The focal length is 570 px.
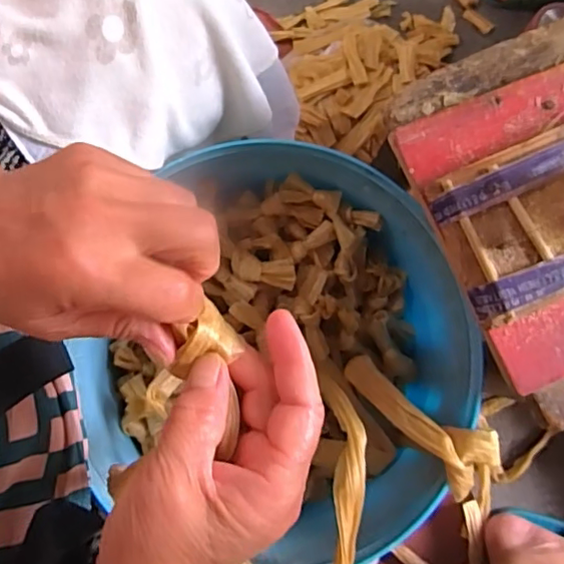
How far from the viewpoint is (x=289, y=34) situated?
780 millimetres

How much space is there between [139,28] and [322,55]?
45.9cm

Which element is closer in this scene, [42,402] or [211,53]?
[42,402]

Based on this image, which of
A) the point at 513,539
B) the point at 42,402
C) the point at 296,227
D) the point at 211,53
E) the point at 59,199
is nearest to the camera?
the point at 59,199

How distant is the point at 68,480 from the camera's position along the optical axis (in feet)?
1.106

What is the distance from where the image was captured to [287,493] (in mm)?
237

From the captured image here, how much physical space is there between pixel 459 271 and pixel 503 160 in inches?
2.66

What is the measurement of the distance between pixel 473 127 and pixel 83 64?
9.61 inches

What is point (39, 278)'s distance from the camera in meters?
0.217

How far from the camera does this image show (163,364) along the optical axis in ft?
0.857

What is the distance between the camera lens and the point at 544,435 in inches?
29.70

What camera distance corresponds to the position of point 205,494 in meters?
0.233

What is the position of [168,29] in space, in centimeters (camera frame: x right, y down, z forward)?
(-7.4, -16.5, 34.7)

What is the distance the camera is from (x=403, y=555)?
723 mm

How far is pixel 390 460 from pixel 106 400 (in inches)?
9.34

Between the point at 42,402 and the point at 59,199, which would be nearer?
the point at 59,199

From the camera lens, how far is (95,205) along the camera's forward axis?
0.728 feet

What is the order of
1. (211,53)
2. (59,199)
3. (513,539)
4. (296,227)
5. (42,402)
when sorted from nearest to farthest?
(59,199) → (42,402) → (211,53) → (296,227) → (513,539)

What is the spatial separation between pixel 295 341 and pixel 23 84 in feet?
0.781

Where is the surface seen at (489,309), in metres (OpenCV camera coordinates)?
(0.112, 0.012, 0.318)

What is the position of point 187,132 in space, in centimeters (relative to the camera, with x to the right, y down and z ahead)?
(-7.2, -11.5, 41.5)

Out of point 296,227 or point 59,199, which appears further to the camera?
point 296,227

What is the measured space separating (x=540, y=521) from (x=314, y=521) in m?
0.385
